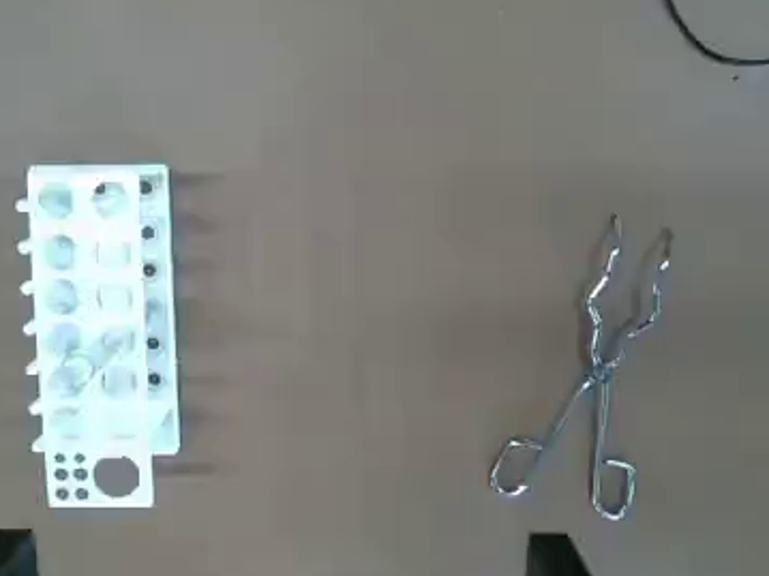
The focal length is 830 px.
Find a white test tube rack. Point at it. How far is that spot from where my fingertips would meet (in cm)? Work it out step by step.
Where the fingertips would meet: pixel (287, 544), depth ≈ 15.6 cm
White test tube rack: pixel (95, 337), depth ≈ 53.1 cm
Forward = object depth - fingertip depth = 53.1 - 15.6 = 37.5 cm
Right of the fingertips ≈ -14.3 cm
Down from the fingertips ≈ -1.1 cm
Distance = sqrt(forward^2 + right^2 + down^2) = sqrt(37.5^2 + (-14.3)^2 + (-1.1)^2) = 40.1 cm
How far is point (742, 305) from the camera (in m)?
0.62
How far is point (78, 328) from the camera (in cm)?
53.0
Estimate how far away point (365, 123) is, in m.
0.60
